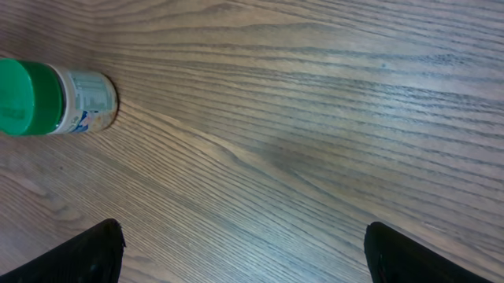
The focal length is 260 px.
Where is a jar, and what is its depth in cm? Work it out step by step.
Location: (58, 101)
Edge pixels: (58, 66), (58, 133)
Size in the image = 133 - 66 = 67 px
Actual size ≈ 6.2 cm
Depth = focal length · actual size / size in the image = 260 · 6.2 / 67 = 24.1 cm
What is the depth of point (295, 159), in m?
0.218
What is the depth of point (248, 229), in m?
0.241
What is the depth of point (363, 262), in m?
0.206
